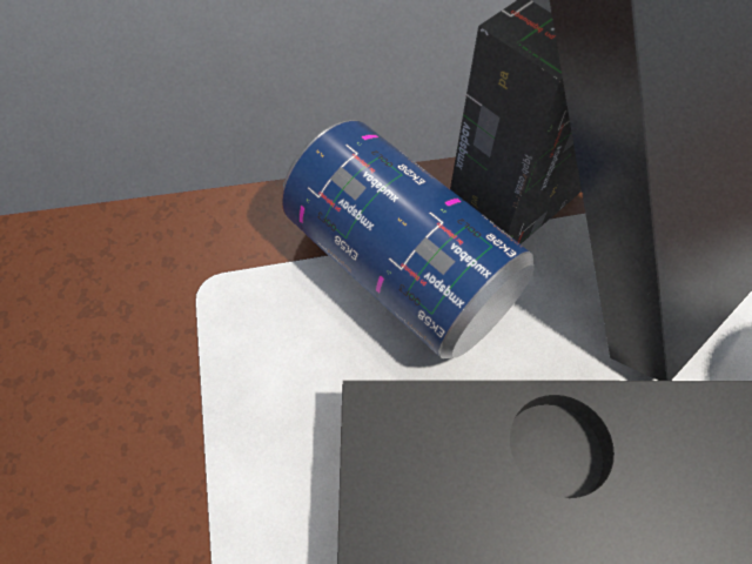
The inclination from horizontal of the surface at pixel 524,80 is 90 deg.
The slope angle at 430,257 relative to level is 25 deg.
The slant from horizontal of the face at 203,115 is 90 deg.
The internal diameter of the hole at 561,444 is 5 centimeters.
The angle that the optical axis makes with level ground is 61 deg.
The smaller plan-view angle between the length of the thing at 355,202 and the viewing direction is 44 deg.
